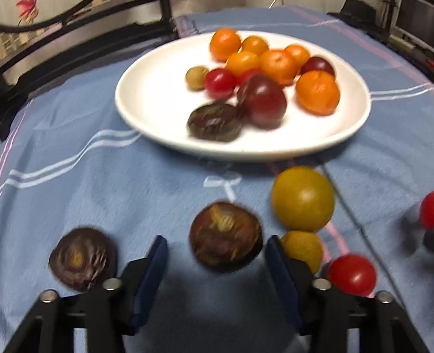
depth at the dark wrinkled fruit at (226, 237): 113 mm
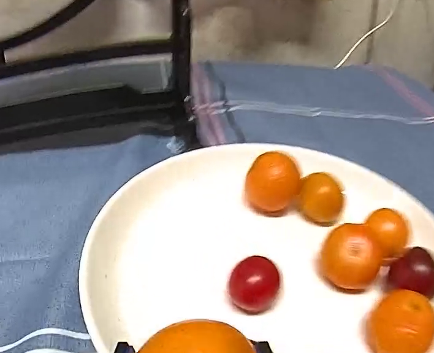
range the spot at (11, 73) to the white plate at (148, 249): 217 mm
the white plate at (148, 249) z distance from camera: 242 mm
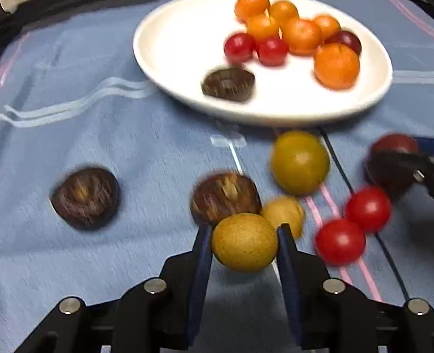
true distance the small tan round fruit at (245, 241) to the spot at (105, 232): 103 mm
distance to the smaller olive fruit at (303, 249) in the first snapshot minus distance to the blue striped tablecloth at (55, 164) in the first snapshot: -81 mm
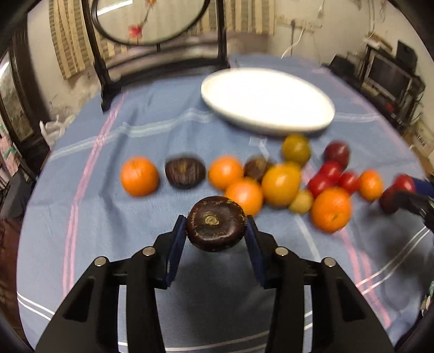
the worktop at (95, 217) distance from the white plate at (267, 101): 335 mm
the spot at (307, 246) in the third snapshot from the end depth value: 263 mm
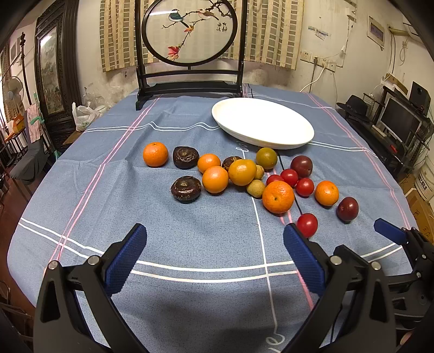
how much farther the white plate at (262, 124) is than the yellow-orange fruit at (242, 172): 171 mm
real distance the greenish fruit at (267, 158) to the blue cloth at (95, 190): 299 mm
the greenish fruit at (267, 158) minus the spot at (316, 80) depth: -697 mm
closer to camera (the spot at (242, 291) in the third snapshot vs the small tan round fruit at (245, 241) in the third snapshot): the small tan round fruit at (245, 241) in the third snapshot
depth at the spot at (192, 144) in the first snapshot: 132 mm
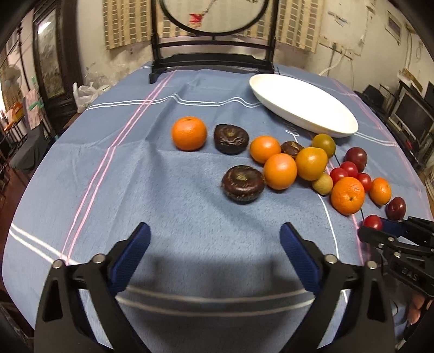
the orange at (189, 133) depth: 190 mm
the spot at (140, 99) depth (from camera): 304 mm
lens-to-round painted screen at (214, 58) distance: 398 mm
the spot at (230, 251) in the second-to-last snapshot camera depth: 181 mm
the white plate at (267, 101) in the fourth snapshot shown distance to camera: 286 mm
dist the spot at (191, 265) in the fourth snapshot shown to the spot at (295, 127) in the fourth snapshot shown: 201 mm
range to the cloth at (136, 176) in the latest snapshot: 172 mm
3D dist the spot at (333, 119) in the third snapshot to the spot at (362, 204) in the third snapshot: 68 mm
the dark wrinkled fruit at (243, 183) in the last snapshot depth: 158 mm
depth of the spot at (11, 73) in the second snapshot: 306 mm
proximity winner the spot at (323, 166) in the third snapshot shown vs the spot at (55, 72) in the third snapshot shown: the spot at (323, 166) in the third snapshot shown
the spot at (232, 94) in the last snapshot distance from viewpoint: 317 mm
